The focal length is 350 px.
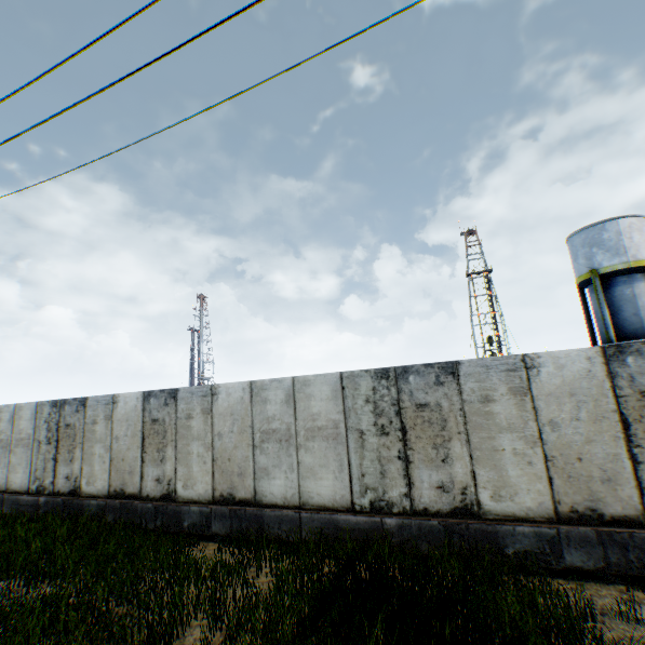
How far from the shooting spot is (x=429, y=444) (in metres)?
7.04

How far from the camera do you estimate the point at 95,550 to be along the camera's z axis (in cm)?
782

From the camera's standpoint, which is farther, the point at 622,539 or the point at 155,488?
the point at 155,488

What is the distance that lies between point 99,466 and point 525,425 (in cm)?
1127

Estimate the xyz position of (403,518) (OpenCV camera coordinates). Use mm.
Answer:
(1604, 3911, 6947)

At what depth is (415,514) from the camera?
6.91m

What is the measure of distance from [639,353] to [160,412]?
35.6ft

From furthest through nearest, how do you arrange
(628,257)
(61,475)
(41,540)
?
1. (628,257)
2. (61,475)
3. (41,540)

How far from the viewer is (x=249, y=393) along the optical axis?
28.6 ft

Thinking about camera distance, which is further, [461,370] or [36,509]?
[36,509]

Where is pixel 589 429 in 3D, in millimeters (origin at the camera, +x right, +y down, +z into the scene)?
(4652, 1878, 6177)

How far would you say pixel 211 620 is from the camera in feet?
17.5

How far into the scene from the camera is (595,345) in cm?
2341

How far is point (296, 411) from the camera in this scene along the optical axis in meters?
8.19

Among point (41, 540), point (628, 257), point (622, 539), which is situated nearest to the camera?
point (622, 539)

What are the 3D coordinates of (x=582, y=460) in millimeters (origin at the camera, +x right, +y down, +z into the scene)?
(4510, 2410, 6134)

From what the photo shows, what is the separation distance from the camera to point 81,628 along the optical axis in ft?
15.5

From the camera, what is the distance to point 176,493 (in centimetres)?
900

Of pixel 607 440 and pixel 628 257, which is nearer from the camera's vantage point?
pixel 607 440

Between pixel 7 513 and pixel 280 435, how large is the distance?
9792 millimetres

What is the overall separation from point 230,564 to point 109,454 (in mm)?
5785

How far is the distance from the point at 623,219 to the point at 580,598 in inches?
935

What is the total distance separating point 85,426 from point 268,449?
21.5ft
